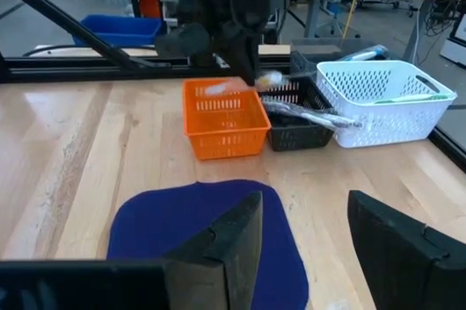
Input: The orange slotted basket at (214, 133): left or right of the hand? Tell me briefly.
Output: From what I can see, left.
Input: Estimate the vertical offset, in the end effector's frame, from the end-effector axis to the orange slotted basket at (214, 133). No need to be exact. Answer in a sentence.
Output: Move the gripper 2 in down.
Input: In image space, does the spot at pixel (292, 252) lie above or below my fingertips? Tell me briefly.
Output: In the photo, the spot at pixel (292, 252) is below the fingertips.
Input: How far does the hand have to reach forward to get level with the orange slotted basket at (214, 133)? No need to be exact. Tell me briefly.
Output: 10 in.
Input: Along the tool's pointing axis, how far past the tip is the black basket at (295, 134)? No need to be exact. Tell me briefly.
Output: 12 in more.
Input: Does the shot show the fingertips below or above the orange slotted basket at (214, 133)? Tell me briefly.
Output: The fingertips appear below the orange slotted basket at (214, 133) in the shot.
